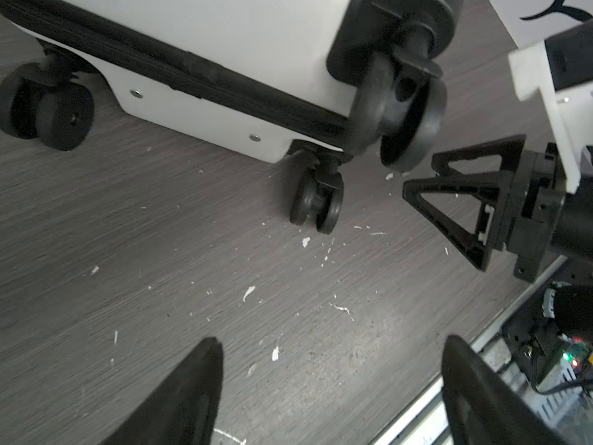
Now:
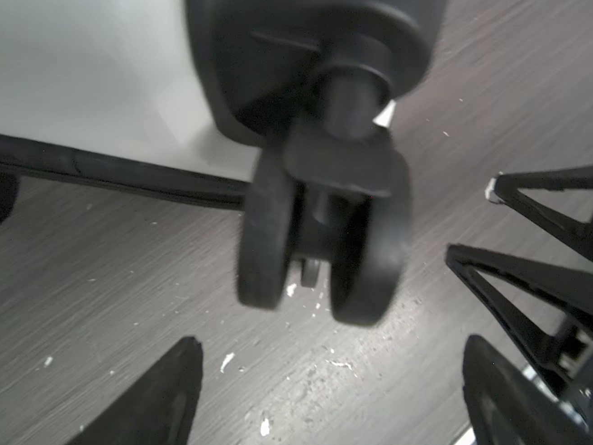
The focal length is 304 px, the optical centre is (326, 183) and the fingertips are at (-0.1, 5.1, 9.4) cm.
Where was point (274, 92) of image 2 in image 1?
[364, 45]
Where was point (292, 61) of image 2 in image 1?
[383, 25]
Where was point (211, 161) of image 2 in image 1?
[315, 84]
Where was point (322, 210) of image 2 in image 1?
[399, 94]
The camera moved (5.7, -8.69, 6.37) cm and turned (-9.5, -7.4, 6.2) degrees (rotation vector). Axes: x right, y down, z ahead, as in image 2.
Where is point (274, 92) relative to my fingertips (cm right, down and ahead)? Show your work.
Match in image 1: (364, 45)
Lens distortion: small, but non-square pixels can throw off triangulation
Estimated depth ~ 10.3 cm
Right of the camera ~ -1.8 cm
Down from the camera ~ -2.9 cm
Offset = (right, down, depth) - fingertips = (-1.8, -2.9, 10.3) - (-0.1, 5.1, 9.4) = (-1.7, -8.0, 0.9) cm
Is that point where the fingertips would close? no
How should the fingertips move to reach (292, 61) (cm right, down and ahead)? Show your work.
Match in image 1: (383, 25)
Lens distortion: small, but non-square pixels can throw off triangulation
Estimated depth ~ 9.1 cm
Right of the camera ~ -1.0 cm
Down from the camera ~ -3.4 cm
Offset = (right, down, depth) - fingertips = (-1.0, -3.4, 9.1) - (-0.1, 5.1, 9.4) = (-0.9, -8.5, -0.3) cm
Is that point where the fingertips would close? no
